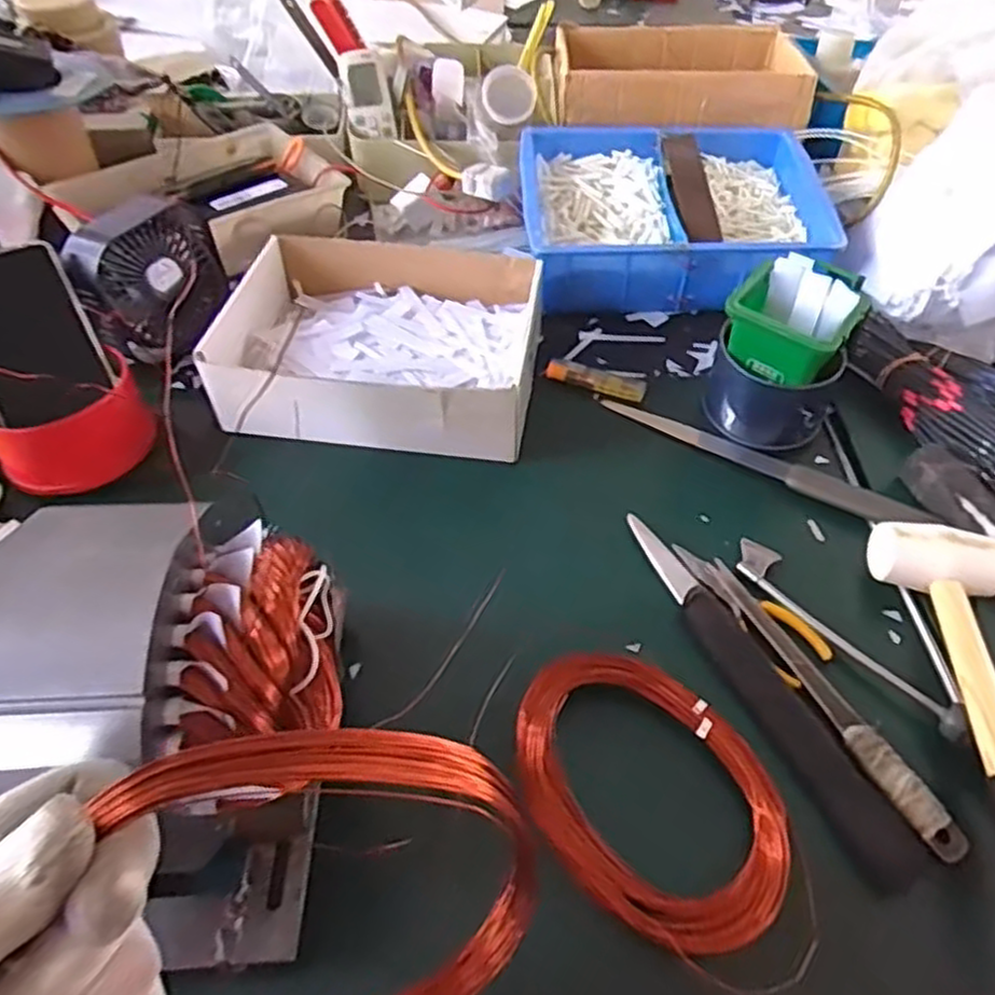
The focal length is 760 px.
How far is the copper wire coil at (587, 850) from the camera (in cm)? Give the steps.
Endpoints: (533, 680), (774, 923)
Real size ≈ 19.0 cm
Size in pixels = √((774 - 533)² + (923 - 680)²) = 342 px
Depth = focal length × real size / size in pixels = 760 × 19.0 / 342 = 42.2 cm
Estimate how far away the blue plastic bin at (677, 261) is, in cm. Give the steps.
Endpoints: (522, 220), (839, 220)
Real size ≈ 32.1 cm
Size in pixels = 839 - 522 = 317 px
Depth = focal length × real size / size in pixels = 760 × 32.1 / 317 = 77.0 cm
